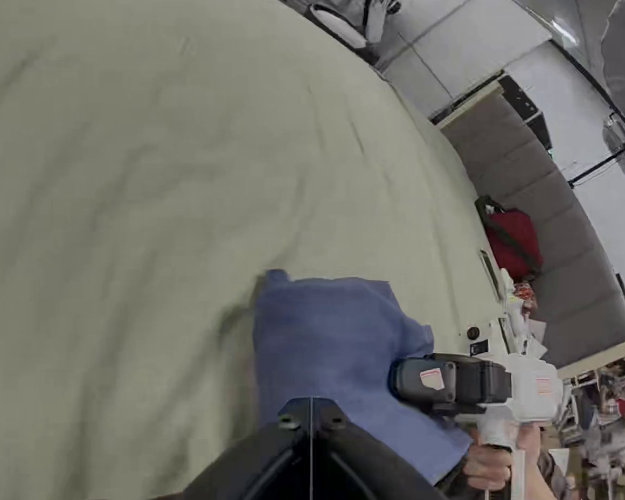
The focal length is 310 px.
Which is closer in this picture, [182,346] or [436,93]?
[182,346]

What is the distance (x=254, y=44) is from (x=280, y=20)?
0.284 metres

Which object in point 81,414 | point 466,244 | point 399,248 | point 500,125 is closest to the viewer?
point 81,414

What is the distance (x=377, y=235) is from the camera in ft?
1.184

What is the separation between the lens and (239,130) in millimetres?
279

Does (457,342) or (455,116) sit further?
(455,116)

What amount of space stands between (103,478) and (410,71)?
3.533 meters

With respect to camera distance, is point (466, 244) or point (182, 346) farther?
point (466, 244)

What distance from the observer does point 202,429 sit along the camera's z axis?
135mm

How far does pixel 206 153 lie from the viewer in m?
0.234

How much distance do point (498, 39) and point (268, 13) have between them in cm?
275.6

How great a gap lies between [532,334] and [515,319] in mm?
212

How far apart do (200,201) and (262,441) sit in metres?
0.171

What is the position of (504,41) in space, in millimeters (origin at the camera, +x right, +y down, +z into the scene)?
(1740, -1941, 2037)

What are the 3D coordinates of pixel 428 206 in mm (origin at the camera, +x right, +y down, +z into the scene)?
(222, -86, 562)

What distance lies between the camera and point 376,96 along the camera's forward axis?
0.758 meters

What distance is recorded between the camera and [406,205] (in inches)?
19.05

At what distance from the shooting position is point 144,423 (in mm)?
118

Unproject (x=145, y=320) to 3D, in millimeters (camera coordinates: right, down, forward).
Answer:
(-88, 36, 144)

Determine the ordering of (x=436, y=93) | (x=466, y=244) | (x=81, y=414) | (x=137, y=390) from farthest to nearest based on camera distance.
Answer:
(x=436, y=93)
(x=466, y=244)
(x=137, y=390)
(x=81, y=414)

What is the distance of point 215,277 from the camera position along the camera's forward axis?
188 mm

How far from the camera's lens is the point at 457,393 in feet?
0.686

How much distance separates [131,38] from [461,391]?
459 millimetres
